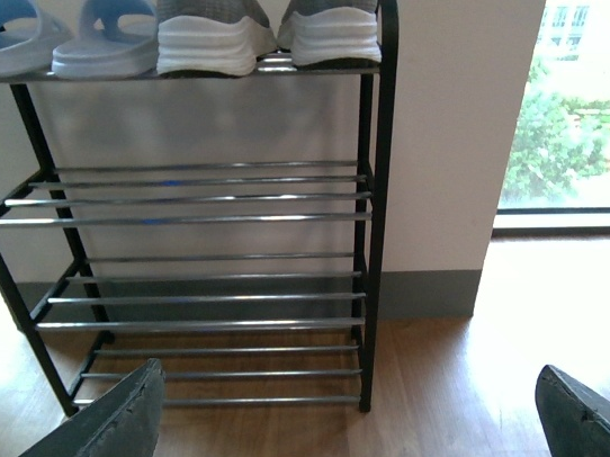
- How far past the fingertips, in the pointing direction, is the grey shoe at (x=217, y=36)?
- 35.9 cm in the pointing direction.
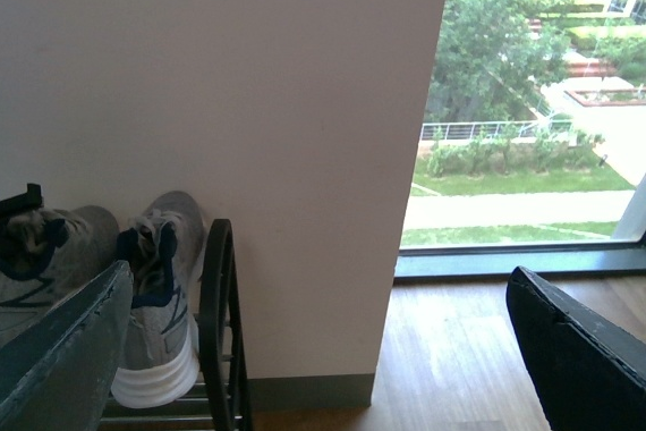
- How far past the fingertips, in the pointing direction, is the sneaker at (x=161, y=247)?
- 26.3 cm in the pointing direction.
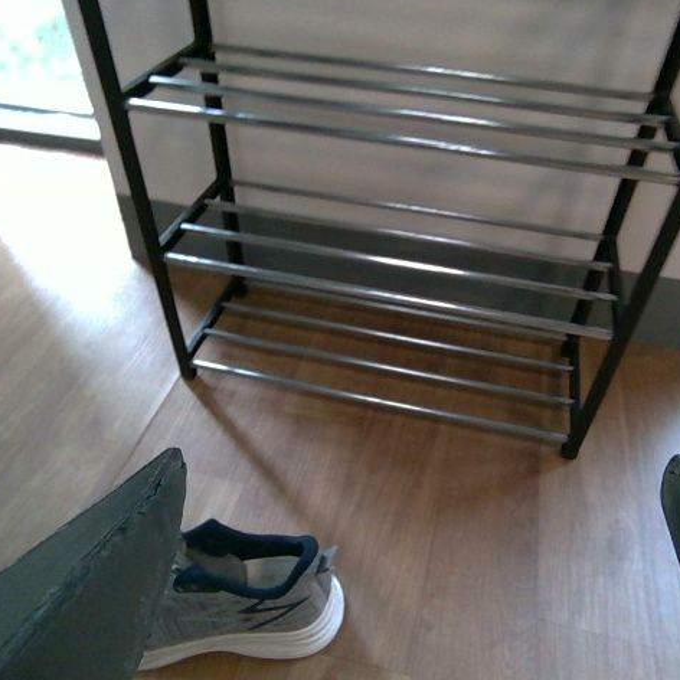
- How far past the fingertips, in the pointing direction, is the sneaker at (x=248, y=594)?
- 21.8 cm in the pointing direction.
